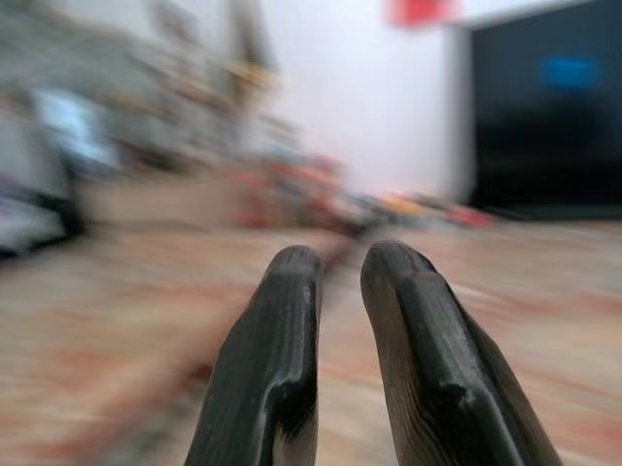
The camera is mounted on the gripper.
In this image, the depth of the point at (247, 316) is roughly 7.1 cm.
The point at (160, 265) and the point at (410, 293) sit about 99.4 cm from each other.
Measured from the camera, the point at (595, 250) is 80.3 cm away.
